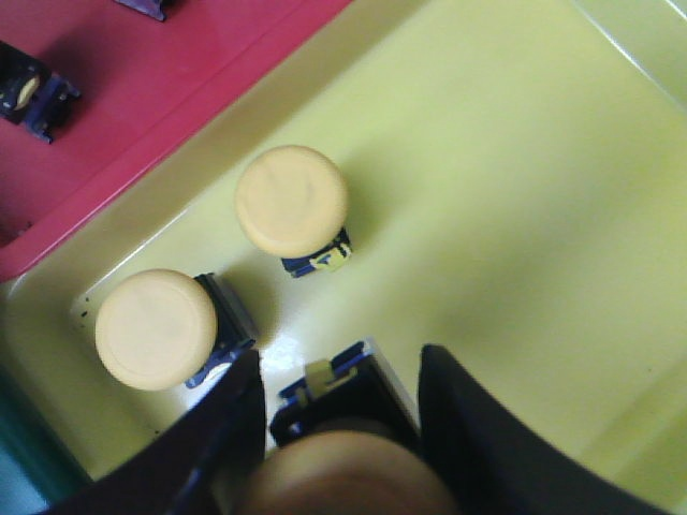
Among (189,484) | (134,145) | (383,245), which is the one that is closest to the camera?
(189,484)

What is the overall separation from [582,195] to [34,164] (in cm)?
26.1

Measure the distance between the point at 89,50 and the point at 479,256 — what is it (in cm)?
21.6

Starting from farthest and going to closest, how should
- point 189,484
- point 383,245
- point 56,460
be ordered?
point 383,245 > point 56,460 > point 189,484

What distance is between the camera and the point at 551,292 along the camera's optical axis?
24.2cm

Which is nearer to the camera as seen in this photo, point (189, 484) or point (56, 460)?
point (189, 484)

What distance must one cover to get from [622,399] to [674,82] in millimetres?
149

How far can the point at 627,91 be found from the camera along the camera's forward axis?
25.4cm

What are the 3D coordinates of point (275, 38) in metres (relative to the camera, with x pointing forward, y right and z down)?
(0.233, -0.028, -0.091)

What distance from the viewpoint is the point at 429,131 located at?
25.5 cm

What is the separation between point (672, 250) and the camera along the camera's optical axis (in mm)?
243

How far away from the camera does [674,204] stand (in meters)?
0.246

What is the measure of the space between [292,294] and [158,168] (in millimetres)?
81

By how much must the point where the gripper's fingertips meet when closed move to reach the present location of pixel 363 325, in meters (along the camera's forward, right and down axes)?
(0.127, 0.008, 0.005)

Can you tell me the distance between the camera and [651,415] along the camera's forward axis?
0.762 ft

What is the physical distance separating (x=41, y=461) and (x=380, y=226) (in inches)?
6.32

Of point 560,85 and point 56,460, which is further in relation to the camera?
point 560,85

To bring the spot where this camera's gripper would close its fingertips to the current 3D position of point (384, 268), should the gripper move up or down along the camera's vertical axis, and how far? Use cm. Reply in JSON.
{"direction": "up", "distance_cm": 2.1}

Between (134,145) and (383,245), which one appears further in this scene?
(383,245)

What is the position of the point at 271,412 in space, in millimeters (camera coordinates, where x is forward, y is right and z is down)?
(235, -30, 74)

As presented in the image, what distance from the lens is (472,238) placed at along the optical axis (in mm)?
247

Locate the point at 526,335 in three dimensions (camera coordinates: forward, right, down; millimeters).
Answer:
(240, 84, 41)

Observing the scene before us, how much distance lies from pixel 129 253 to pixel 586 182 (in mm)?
217

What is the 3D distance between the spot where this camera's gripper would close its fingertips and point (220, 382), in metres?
0.033

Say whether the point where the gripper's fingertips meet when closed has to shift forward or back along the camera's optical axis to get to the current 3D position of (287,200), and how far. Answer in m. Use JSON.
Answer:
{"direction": "forward", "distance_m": 0.060}

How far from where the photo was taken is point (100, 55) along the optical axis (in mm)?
266

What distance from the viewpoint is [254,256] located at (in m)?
0.249
